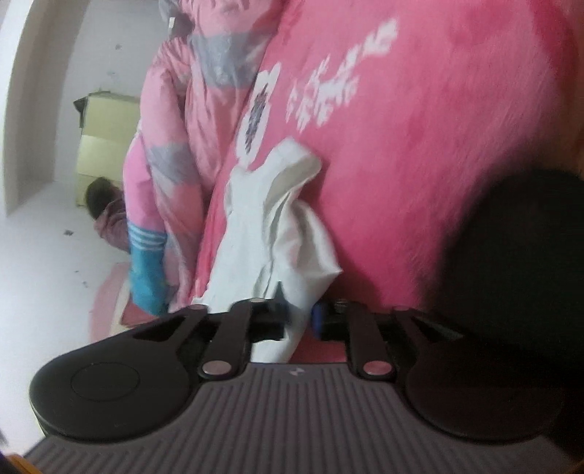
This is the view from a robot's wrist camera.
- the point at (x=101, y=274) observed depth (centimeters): 149.4
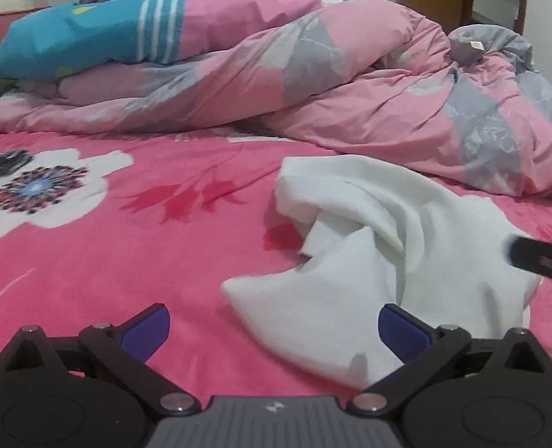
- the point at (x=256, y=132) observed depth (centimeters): 60.2
